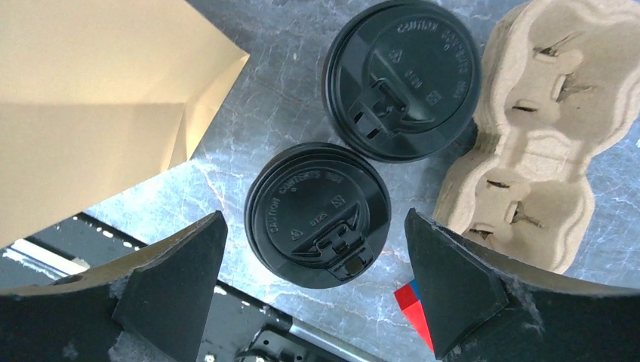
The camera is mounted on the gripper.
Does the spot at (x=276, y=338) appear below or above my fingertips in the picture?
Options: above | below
below
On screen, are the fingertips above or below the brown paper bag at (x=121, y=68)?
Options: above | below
below
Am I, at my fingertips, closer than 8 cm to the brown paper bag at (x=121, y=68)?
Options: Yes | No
No
